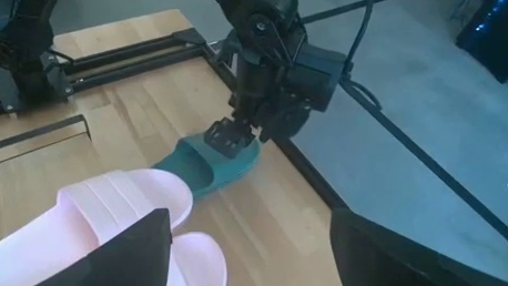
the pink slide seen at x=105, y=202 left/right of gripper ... left
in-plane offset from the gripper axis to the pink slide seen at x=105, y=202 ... 13.5 centimeters to the left, then 11.0 centimeters down
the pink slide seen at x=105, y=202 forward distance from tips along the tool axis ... 23.8 centimeters
